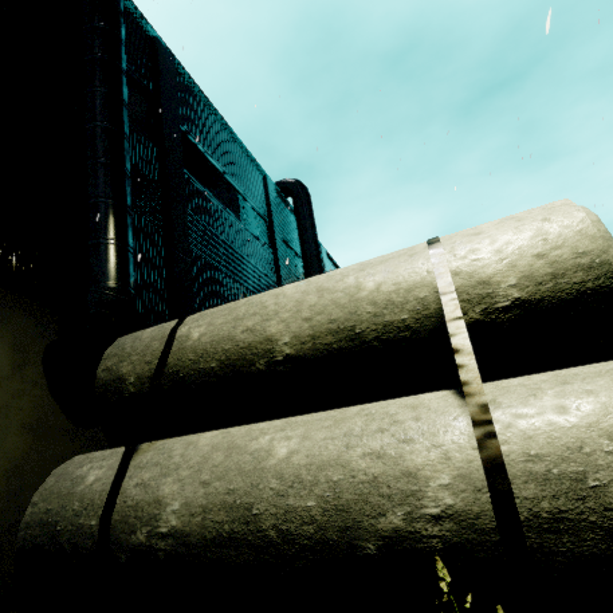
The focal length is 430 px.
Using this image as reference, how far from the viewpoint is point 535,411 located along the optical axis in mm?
2870

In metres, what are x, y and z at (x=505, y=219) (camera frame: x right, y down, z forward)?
(1.87, -0.81, 4.44)

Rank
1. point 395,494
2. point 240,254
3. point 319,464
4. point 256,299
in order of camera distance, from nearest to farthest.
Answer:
point 395,494
point 319,464
point 256,299
point 240,254

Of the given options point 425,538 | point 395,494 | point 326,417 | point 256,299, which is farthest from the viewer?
point 256,299

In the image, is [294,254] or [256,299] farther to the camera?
[294,254]

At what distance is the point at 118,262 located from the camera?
7270 mm

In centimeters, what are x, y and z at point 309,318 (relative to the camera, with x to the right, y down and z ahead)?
(1, 13, 445)

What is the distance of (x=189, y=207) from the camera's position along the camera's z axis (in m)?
13.5

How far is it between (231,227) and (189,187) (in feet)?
8.55

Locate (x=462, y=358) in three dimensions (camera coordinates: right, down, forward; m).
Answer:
(1.14, 0.40, 3.31)

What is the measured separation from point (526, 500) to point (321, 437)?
1403mm

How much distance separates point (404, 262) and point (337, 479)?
2.33 m

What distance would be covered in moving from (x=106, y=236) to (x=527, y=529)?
723cm

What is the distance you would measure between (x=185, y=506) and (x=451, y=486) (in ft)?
6.62

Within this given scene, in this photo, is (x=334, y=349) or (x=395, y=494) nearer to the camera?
(x=395, y=494)

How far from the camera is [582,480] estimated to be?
2461 millimetres

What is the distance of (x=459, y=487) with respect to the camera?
2.65 metres

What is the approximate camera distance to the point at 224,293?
556 inches

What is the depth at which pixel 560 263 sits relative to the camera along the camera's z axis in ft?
12.4

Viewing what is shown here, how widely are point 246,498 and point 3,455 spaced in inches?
193

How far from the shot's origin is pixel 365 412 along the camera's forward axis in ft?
11.5

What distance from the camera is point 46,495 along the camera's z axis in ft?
12.9

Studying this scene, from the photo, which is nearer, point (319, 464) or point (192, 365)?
point (319, 464)
